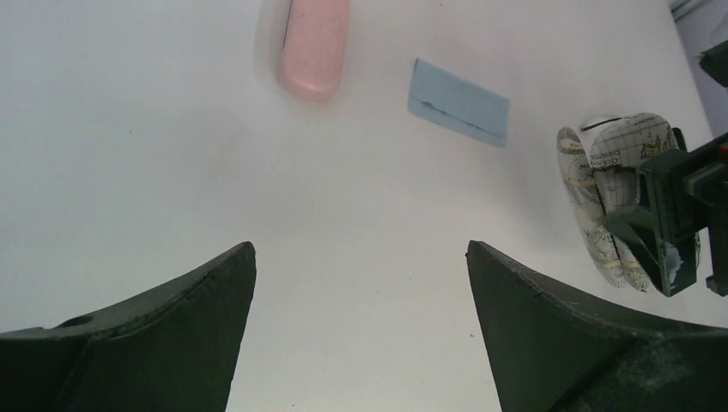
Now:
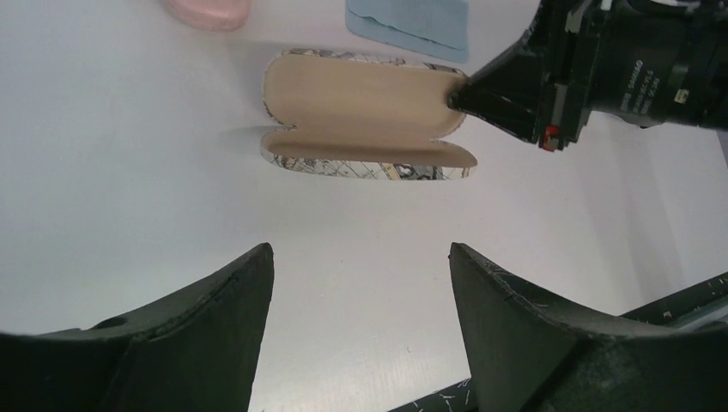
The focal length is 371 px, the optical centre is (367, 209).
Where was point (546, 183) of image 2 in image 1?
[567, 259]
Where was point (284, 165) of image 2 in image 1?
moved
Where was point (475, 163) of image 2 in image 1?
moved
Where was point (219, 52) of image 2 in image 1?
[309, 115]
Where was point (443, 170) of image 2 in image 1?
moved
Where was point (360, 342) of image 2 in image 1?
[381, 365]
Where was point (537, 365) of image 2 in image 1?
on the gripper
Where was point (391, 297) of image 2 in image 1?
[413, 332]
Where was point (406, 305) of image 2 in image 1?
[426, 342]
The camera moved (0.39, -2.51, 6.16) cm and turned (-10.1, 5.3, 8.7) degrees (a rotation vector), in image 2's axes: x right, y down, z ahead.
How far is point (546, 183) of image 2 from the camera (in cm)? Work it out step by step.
Match in image 1: (567, 259)
Lens distortion: small
Without the rotation = (567, 259) rotated by (10.1, -5.3, -8.7) degrees = (525, 166)
Disparity in x = 525 - 546 = -21 px
Pixels from centre = 525 - 367 = 158 px
Depth = (focal length × move right - pixels from centre × move ahead) / disparity = (371 × 0.39 - 158 × 6.16) / (-21) = (144.69 - 973.28) / (-21) = -828.59 / (-21) = 39.5 cm
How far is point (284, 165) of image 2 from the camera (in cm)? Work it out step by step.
Match in image 1: it moved, so can't triangulate
Estimated depth ≈ 23.9 cm
